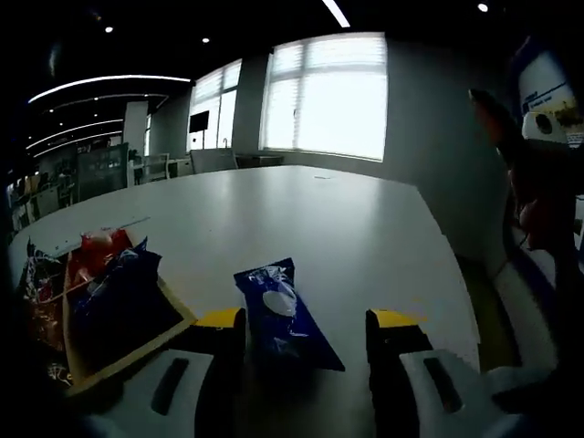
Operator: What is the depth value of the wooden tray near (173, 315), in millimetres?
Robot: 88 mm.
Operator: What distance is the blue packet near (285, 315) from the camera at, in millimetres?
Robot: 107 mm.
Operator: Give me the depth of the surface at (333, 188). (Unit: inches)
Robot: 30.9 in.
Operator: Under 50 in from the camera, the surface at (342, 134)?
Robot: No.
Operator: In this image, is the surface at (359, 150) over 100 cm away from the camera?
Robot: Yes.
